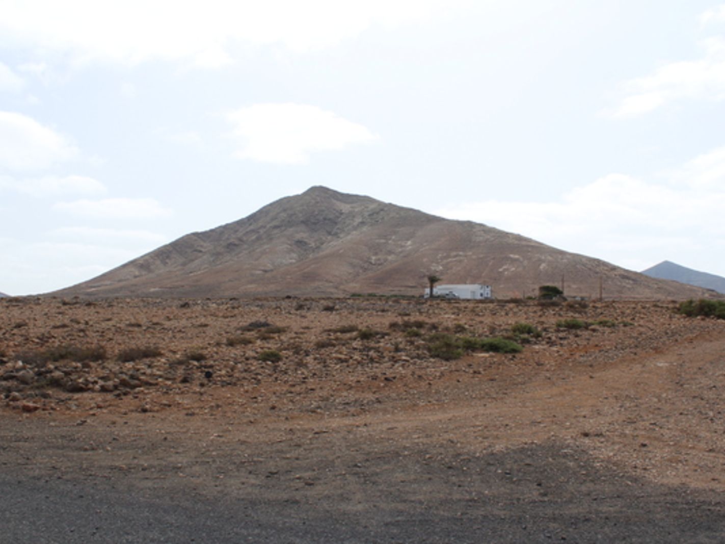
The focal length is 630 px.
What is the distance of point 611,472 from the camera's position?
6833 millimetres

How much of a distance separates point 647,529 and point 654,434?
149 inches

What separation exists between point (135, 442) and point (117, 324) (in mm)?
20320

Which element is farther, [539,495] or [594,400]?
[594,400]

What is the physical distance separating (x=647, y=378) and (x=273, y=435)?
366 inches

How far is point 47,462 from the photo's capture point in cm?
760

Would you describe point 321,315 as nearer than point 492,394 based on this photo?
No

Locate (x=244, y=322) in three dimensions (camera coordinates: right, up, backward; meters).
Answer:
(-5.44, -2.33, -28.78)

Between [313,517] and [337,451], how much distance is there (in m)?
2.41

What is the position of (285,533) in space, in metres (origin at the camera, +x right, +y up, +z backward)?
(-0.64, -2.16, -5.17)

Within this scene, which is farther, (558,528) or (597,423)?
(597,423)

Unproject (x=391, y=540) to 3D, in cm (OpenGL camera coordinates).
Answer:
(23, -215, -500)

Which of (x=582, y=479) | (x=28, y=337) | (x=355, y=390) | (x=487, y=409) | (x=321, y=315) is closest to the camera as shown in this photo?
(x=582, y=479)

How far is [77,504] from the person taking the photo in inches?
234

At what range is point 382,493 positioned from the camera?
624cm

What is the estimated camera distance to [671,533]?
5.15 meters

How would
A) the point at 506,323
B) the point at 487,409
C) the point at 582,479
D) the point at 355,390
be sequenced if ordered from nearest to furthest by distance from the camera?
1. the point at 582,479
2. the point at 487,409
3. the point at 355,390
4. the point at 506,323

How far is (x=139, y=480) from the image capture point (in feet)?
22.4

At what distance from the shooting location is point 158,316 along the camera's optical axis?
32995 millimetres

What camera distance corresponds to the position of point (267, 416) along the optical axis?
10.6 metres

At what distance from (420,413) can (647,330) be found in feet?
61.9

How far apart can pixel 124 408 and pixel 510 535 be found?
8.25m

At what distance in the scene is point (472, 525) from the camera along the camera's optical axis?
532 cm
